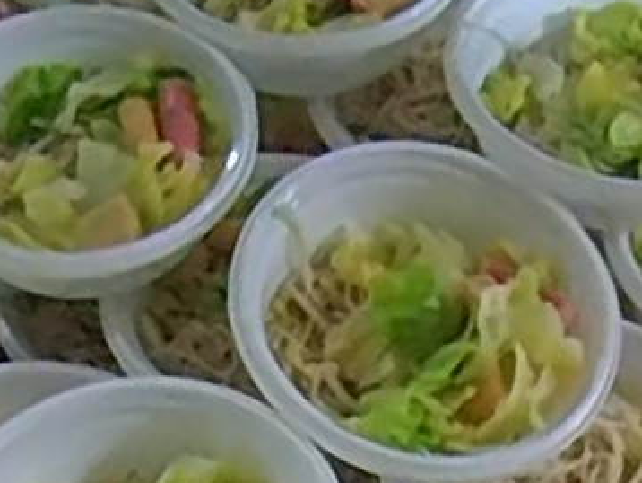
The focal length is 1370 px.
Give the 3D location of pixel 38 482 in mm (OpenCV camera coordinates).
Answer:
(-120, 102, 574)

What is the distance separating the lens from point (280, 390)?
1.847 ft

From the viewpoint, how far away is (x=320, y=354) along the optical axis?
609mm

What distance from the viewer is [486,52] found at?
0.721 m

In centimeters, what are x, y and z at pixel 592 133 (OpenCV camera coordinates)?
(13.2, -5.2, 67.6)

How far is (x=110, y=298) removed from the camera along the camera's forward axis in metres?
0.648

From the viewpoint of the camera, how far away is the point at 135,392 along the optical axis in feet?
1.862

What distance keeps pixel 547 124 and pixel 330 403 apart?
0.189 m

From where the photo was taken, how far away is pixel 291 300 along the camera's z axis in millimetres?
630

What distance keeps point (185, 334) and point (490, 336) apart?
0.528 feet

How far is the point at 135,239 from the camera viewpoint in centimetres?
60.9

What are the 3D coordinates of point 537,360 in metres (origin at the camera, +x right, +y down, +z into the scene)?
(0.095, 0.052, 0.600)

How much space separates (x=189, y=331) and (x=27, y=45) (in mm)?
165

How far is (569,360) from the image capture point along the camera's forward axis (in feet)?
1.965

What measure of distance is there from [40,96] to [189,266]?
4.39 inches

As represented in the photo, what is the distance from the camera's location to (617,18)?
27.87 inches
